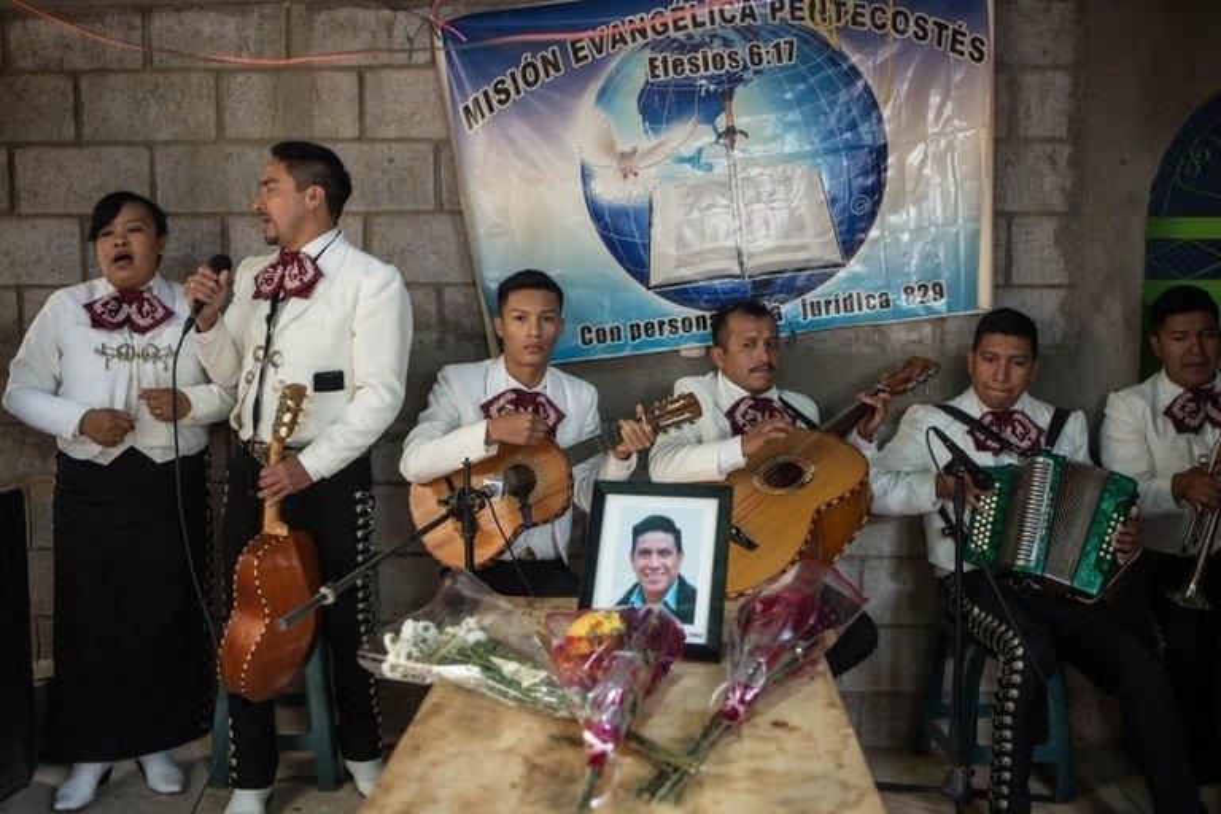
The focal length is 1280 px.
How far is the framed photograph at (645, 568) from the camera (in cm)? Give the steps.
Endpoints: (686, 484), (687, 657)
Real span ≈ 33.4 cm
Span in the image = √((687 − 686)² + (657 − 484)²) = 173 px
Depth = focal length × real span ÷ span in the image = 1280 × 33.4 ÷ 173 = 247.1 cm
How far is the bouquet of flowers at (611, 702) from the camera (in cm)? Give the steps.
Endpoints: (684, 632), (576, 809)
Real span ≈ 33.7 cm
Span in the image = √((684 − 576)² + (809 − 632)²) = 207 px
Depth = focal length × real span ÷ span in the image = 1280 × 33.7 ÷ 207 = 208.4 cm
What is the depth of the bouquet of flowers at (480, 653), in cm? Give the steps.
Endpoints: (360, 653), (571, 699)
Real span ≈ 37.6 cm
Span in the image = √((571 − 360)² + (699 − 653)²) = 216 px
Depth = focal length × real span ÷ span in the image = 1280 × 37.6 ÷ 216 = 222.8 cm
